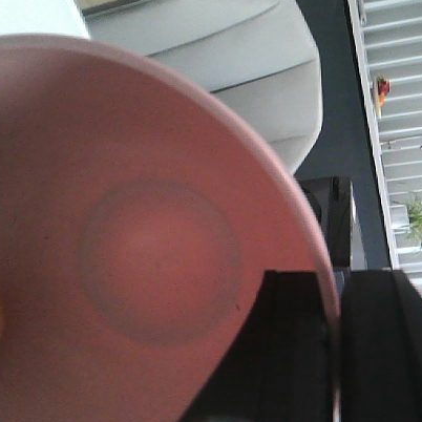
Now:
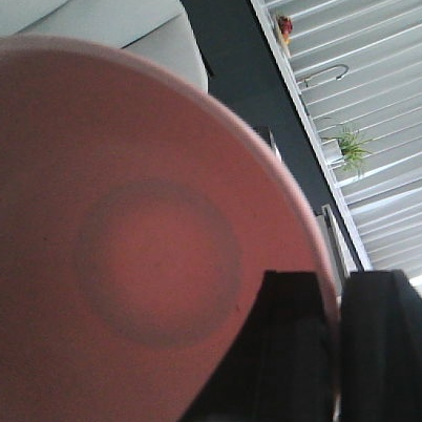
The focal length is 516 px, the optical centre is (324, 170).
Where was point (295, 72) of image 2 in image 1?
[381, 133]
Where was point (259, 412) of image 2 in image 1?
on the gripper
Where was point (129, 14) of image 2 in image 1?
[272, 50]
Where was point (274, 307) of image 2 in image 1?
on the gripper
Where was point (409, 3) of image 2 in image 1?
out of view
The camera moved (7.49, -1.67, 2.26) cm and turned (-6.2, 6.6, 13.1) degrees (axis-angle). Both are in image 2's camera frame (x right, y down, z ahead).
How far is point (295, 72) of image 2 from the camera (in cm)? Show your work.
In image 1: (381, 133)
Lens distortion: small
With the camera's turn undone = (381, 133) rotated by (6.2, -6.6, -13.1) degrees = (306, 72)
Disparity in x = 306 - 295 = 11 px
Pixels from centre = 306 - 324 = -18 px
Depth = (focal length × move right - pixels from centre × move ahead) / disparity = (516 × 7.49 - (-18) × 2.26) / 11 = (3864.84 - (-40.68)) / 11 = 3905.52 / 11 = 355.0 cm
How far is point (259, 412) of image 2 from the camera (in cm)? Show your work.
In image 1: it moves with the camera, so can't triangulate
Depth by eye ≈ 7.6 cm
